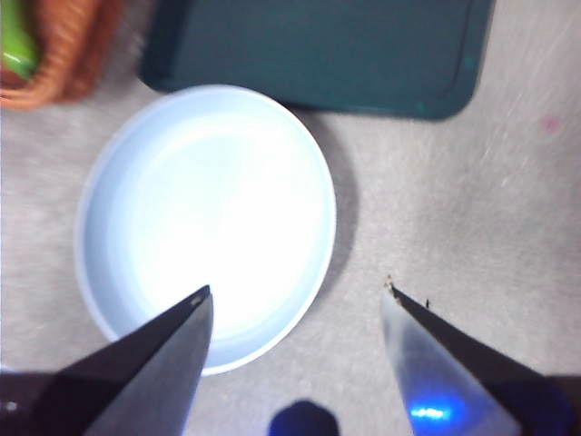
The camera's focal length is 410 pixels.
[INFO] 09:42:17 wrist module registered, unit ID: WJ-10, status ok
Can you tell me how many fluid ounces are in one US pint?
16 fluid ounces

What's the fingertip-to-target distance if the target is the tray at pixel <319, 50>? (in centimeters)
Approx. 22.5 centimetres.

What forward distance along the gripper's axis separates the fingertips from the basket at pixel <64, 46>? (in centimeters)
Approx. 20.1 centimetres.

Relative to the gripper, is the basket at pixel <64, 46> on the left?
Yes.

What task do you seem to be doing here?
I seem to be moving items between containers on a tabletop, though I'm not holding anything yet.

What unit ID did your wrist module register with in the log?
WJ-10

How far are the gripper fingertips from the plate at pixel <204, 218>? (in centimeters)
Approx. 19.2 centimetres.

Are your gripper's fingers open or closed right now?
They are open.

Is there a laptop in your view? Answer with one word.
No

